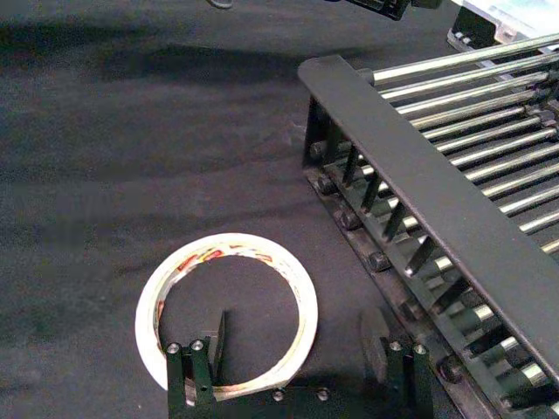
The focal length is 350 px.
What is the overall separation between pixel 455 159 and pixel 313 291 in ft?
0.531

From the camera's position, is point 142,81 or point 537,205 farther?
point 142,81

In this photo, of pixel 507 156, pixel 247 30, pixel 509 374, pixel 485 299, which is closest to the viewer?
pixel 485 299

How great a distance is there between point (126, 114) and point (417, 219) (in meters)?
0.251

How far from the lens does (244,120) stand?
28.3 cm

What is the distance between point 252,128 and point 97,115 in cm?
12.8

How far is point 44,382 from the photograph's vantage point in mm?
157

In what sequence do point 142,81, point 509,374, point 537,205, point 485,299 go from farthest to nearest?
1. point 142,81
2. point 537,205
3. point 509,374
4. point 485,299

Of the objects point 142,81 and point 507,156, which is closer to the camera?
point 507,156

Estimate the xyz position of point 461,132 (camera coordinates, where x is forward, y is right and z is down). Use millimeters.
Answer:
(281, 148, -68)

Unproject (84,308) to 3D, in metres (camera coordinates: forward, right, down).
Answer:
(0.179, -0.104, 0.049)

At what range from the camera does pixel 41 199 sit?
22.3 cm

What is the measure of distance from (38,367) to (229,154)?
0.169 metres

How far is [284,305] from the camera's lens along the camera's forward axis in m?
0.185

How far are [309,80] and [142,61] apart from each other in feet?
0.771

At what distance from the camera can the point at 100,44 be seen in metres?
0.350

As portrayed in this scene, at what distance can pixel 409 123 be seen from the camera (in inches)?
6.05

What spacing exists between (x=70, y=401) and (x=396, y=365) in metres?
0.145

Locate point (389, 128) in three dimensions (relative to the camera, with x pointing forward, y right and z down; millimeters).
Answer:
(150, 47, -38)

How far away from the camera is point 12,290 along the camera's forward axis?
184mm

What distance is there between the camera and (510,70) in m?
0.254

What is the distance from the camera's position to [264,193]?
0.769ft

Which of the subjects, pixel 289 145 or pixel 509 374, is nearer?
pixel 509 374
